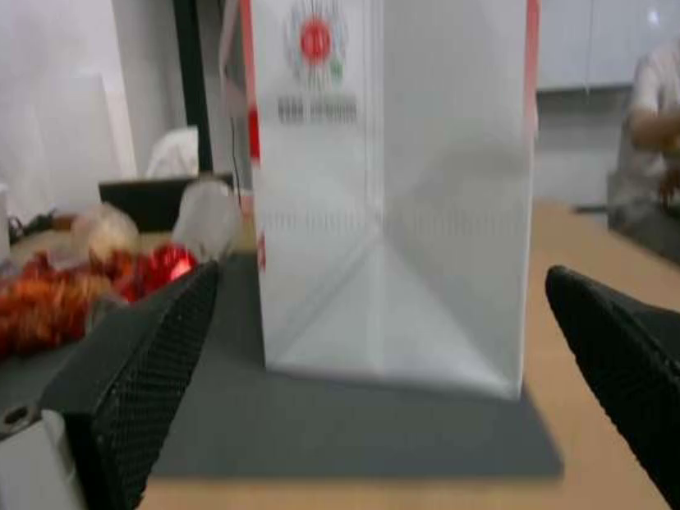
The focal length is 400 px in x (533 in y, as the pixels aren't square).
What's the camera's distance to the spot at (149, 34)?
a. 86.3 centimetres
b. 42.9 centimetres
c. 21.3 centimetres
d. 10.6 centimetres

a. 86.3 centimetres

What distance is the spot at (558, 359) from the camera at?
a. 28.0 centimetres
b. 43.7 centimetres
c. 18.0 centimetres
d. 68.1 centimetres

a. 28.0 centimetres

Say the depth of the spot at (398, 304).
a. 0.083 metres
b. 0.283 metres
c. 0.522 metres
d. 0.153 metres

b. 0.283 metres

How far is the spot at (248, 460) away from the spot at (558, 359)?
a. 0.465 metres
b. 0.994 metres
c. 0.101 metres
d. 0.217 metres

d. 0.217 metres

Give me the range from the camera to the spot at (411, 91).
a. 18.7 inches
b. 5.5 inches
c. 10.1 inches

c. 10.1 inches

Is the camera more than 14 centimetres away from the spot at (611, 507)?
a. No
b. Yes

b. Yes

